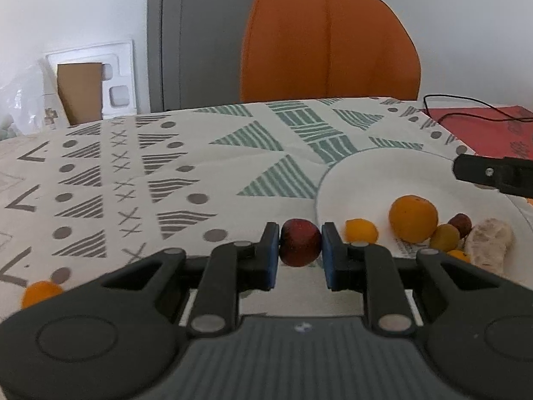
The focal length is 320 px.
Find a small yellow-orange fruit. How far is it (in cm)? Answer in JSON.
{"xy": [361, 230], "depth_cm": 23.5}
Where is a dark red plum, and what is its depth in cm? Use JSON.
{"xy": [300, 242], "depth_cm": 12.9}
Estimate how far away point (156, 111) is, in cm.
153.6
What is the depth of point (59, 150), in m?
0.284
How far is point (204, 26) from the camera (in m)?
1.423
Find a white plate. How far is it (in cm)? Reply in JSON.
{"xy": [373, 177], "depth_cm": 29.4}
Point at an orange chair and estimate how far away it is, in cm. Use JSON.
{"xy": [326, 44], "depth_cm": 72.8}
